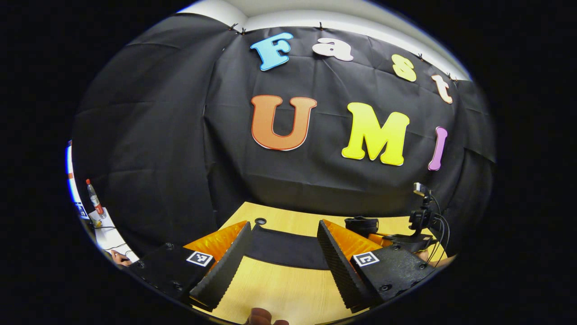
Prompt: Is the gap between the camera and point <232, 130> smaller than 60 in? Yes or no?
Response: yes

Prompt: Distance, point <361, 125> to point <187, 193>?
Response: about 38.7 in

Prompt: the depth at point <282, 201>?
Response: about 28.8 in

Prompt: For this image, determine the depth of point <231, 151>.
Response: about 27.9 in

